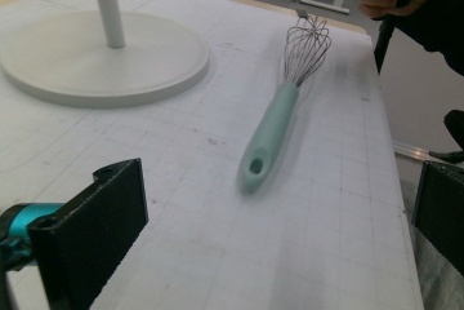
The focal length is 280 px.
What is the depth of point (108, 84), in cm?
25.7
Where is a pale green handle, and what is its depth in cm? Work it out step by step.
Pixel: (263, 149)
Edge pixels: (255, 130), (283, 143)
Span in pixels = sqrt((283 - 255)**2 + (143 - 130)**2) = 31 px
True span ~ 2.5 cm
Distance from the camera = focal length * true span / span in pixels = 280 * 2.5 / 31 = 22.6 cm
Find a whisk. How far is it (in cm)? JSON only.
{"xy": [307, 39], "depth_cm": 44.9}
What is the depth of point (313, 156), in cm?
24.4
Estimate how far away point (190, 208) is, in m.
0.187
